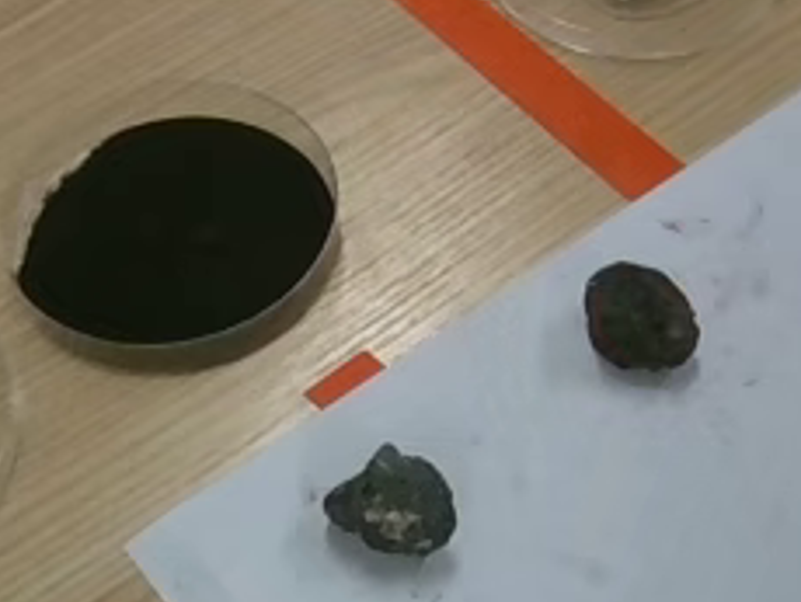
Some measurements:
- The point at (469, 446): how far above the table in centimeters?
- roughly 0.0 centimeters
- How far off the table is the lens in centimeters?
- roughly 28.0 centimeters
